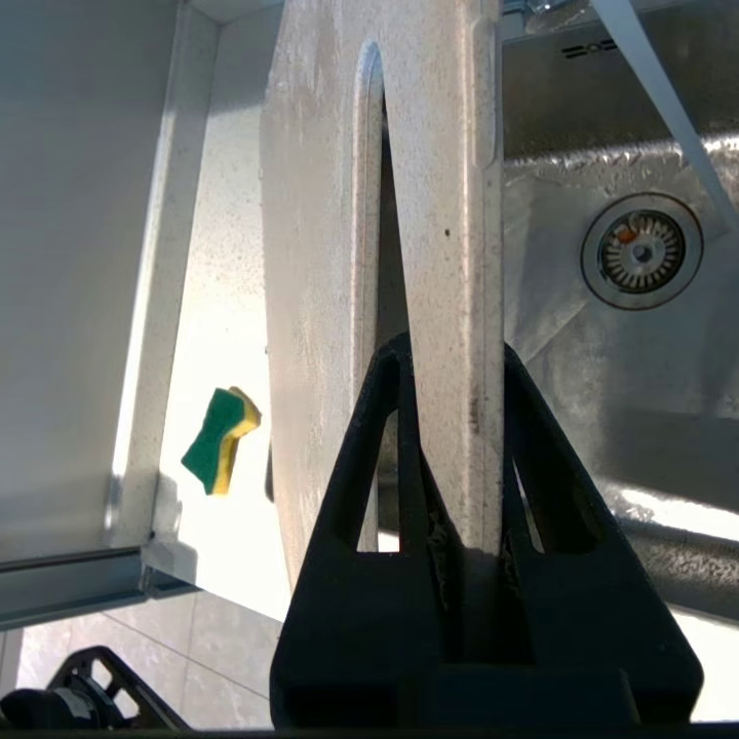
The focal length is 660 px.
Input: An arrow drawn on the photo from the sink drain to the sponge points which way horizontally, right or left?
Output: left
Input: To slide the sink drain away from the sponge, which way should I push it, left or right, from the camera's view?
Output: right
